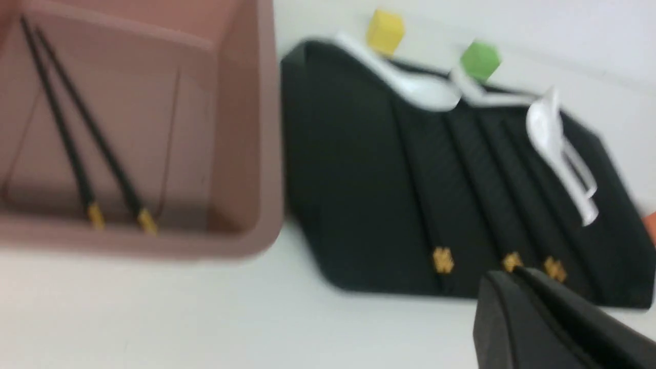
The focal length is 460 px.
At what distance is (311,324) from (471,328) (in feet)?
0.477

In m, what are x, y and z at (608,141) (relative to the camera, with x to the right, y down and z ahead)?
(0.405, -0.072, 0.679)

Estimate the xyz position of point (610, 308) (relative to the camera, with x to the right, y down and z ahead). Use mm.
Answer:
(283, 120, 471)

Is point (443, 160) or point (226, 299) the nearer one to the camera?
point (226, 299)

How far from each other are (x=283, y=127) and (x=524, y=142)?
0.314m

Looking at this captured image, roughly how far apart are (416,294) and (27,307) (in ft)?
0.890

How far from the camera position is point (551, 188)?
535 mm

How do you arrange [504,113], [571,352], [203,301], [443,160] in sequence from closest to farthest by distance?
1. [571,352]
2. [203,301]
3. [443,160]
4. [504,113]

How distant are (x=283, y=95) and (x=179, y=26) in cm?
11.6

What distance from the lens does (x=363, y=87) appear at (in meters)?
0.502

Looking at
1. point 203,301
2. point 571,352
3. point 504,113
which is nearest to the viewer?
point 571,352

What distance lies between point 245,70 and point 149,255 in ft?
0.612

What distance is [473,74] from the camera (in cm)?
58.6

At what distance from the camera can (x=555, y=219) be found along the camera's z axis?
50.9cm

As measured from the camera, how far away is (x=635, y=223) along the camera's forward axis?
0.537 meters

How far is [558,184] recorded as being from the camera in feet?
1.790

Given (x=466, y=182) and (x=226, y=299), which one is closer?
(x=226, y=299)

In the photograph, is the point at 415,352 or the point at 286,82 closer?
the point at 415,352

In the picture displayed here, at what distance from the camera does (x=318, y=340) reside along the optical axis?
337 mm

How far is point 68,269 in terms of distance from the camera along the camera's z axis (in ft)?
0.975

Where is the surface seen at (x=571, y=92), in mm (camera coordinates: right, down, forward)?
(369, -150, 713)

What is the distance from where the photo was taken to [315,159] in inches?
16.30

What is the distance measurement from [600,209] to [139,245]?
52.5 cm
